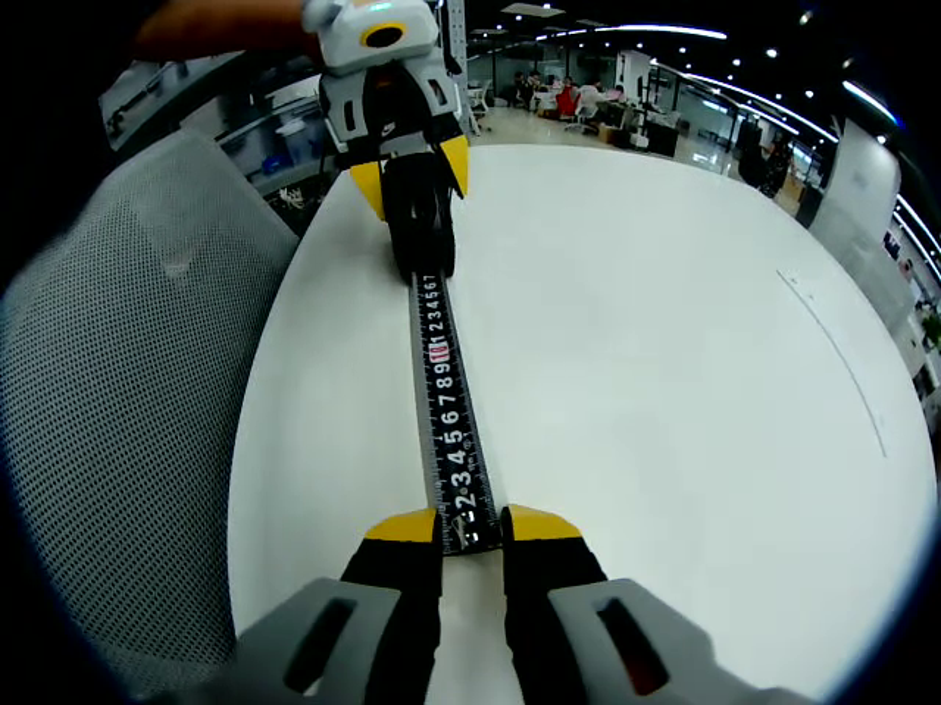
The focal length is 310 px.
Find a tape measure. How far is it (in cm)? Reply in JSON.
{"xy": [456, 466], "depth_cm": 12.7}
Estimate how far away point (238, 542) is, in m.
0.109
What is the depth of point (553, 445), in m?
0.145
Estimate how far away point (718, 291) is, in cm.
21.9
